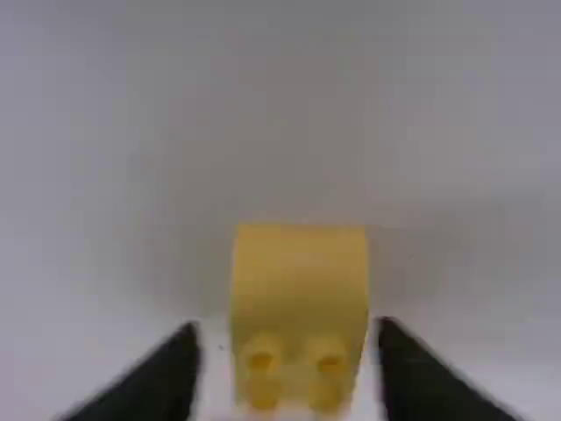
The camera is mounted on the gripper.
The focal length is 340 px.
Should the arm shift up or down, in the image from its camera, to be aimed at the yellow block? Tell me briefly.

Up, as the camera sees it.

